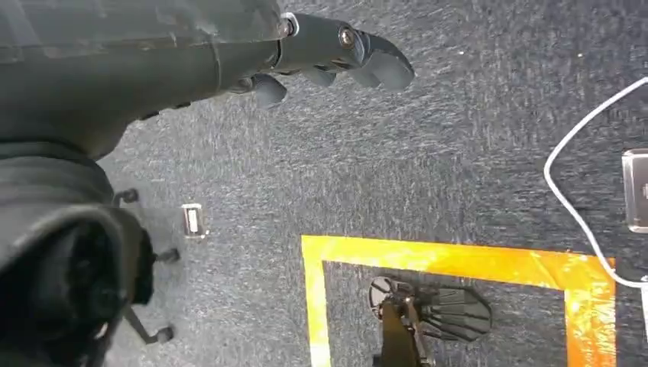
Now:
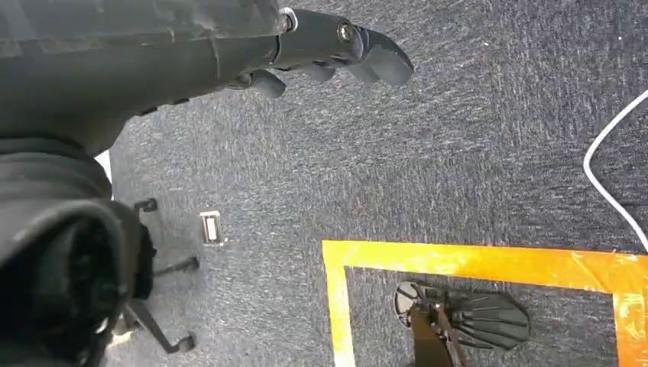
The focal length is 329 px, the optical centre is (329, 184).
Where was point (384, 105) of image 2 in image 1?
[365, 106]
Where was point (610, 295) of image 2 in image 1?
[562, 292]
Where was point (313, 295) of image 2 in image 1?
[291, 288]
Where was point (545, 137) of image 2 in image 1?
[512, 143]
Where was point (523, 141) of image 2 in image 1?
[492, 146]
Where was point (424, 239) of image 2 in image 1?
[398, 236]
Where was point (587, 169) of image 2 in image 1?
[547, 175]
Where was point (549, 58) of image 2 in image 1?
[517, 70]
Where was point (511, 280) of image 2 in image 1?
[477, 277]
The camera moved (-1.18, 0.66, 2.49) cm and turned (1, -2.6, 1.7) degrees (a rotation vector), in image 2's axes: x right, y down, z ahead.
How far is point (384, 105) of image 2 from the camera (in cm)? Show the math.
Match in image 1: (365, 106)
Lens distortion: small
With the camera's turn undone = (365, 106) rotated by (-1, 2.6, -1.7) degrees = (378, 110)
Shift in x = 378 - 384 = -6 px, too small to triangulate
Depth ≈ 70.9 cm
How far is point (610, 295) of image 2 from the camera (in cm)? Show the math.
Match in image 1: (562, 292)
Lens distortion: small
With the camera's turn undone = (562, 292) rotated by (-1, 2.6, -1.7) degrees = (590, 295)
Shift in x = 590 - 610 = -20 px
Pixels from centre = 590 - 329 = 261 px
Depth = (focal length * move right - pixels from centre * move ahead) / shift = (329 * (-1.18) - 261 * 2.49) / (-20) = (-388.22 - 649.89) / (-20) = -1038.11 / (-20) = 51.9 cm
